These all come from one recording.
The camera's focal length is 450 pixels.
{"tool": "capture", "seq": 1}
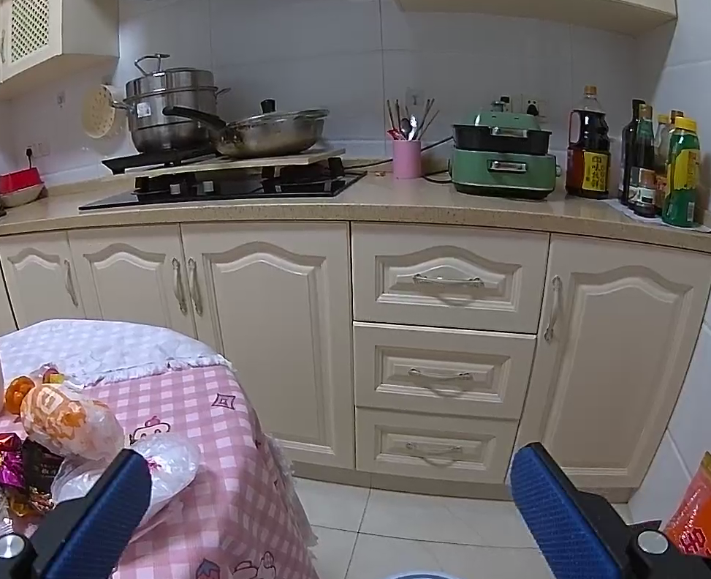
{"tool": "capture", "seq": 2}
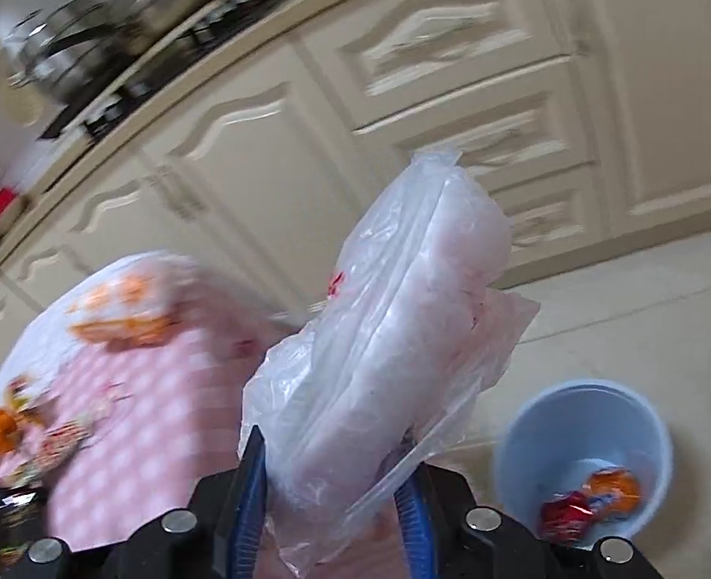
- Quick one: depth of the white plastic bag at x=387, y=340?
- 8.6 centimeters.
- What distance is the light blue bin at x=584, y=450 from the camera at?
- 67.8 centimeters.
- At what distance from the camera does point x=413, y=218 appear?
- 9.5 centimeters.
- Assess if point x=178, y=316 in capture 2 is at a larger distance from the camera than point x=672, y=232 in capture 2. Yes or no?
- No.
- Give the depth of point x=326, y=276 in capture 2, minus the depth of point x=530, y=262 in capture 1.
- 20.8 centimeters.
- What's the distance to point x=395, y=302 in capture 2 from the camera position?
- 8.8 centimeters.
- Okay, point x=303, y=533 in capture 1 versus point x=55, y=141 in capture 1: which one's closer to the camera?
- Point x=303, y=533 in capture 1.
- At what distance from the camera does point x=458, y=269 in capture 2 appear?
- 8.7 centimeters.
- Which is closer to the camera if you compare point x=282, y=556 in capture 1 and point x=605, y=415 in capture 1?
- Point x=282, y=556 in capture 1.
